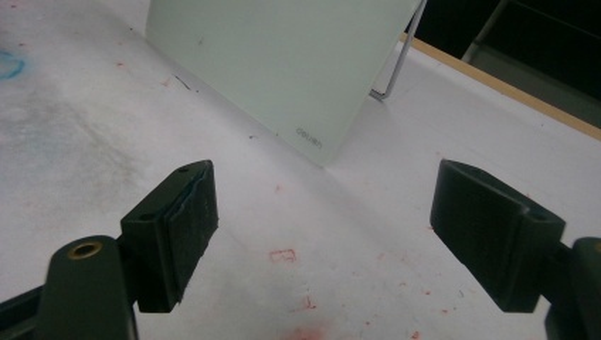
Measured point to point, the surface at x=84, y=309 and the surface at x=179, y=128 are 182mm apart.
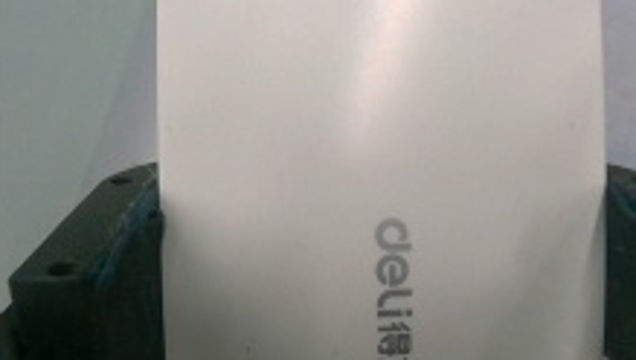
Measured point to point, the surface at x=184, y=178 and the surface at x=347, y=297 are 30mm apart.
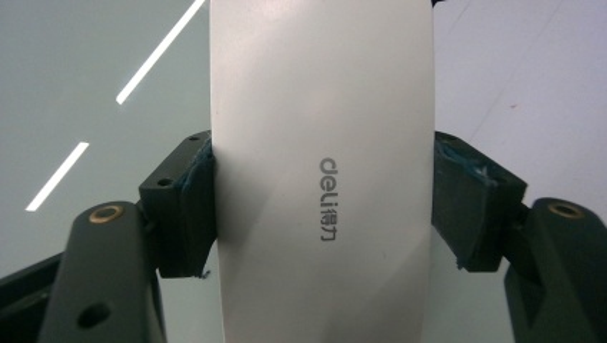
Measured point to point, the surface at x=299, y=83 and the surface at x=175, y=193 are 49mm apart.
